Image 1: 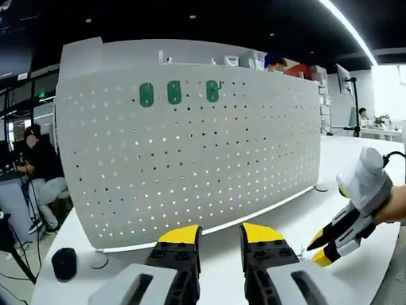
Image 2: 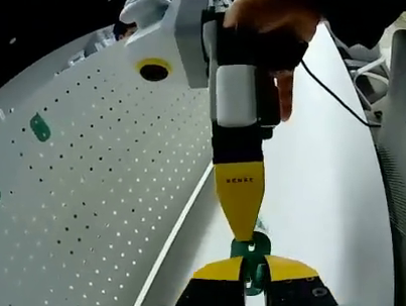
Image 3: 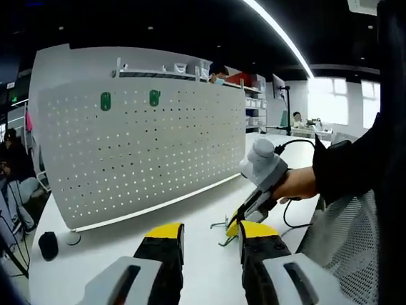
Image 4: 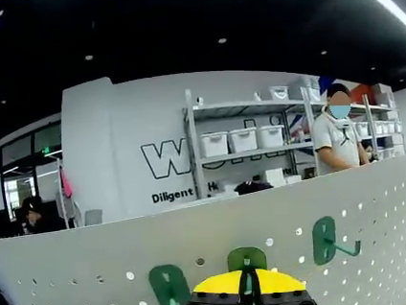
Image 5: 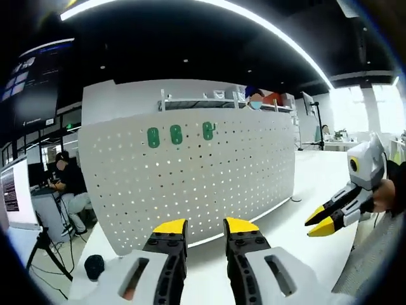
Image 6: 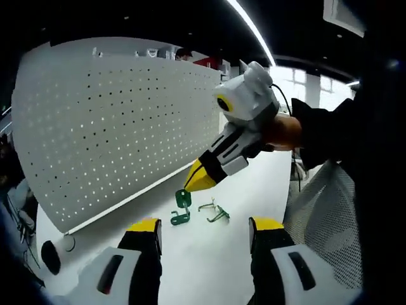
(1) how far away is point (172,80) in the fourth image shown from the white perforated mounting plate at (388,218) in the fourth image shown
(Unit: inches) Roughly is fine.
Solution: 115
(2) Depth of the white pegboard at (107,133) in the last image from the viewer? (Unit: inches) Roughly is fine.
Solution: 9
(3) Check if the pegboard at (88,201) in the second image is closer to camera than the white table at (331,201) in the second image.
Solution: No
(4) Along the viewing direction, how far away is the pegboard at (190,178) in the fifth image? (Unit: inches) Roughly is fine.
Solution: 12
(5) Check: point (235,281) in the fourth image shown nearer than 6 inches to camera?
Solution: Yes
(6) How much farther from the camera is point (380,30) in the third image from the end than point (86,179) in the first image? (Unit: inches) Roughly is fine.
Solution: 58
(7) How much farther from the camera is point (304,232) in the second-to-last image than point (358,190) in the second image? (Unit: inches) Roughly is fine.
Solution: 2
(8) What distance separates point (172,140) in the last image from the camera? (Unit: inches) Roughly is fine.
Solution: 16
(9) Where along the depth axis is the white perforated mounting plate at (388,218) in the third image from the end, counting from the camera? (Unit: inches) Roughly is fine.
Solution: 6
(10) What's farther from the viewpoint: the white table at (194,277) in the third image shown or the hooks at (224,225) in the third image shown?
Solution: hooks
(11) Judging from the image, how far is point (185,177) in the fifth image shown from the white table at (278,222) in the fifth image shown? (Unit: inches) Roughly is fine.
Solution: 14
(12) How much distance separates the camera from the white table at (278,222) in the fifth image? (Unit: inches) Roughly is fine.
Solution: 14
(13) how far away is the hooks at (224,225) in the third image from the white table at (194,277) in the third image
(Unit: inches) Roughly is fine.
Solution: 6
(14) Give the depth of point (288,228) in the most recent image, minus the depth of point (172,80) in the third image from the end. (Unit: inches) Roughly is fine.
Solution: -99
